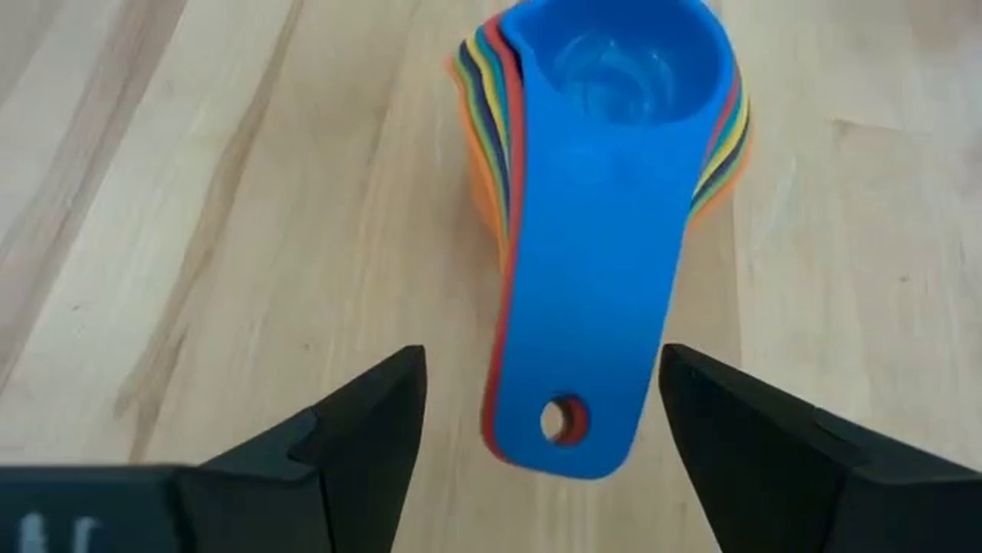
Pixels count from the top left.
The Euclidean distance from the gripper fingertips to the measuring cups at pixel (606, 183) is 4.1 cm.
